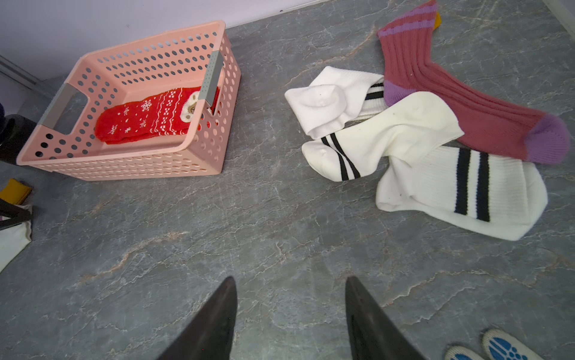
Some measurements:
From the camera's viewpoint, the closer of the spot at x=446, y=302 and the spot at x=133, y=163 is the spot at x=446, y=302.
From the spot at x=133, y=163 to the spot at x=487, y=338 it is 404 mm.
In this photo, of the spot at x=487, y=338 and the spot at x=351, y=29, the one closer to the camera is the spot at x=487, y=338.
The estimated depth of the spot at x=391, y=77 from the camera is 283 mm.
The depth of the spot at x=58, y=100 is 324 mm.
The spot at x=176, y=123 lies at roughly 325 mm from the camera.
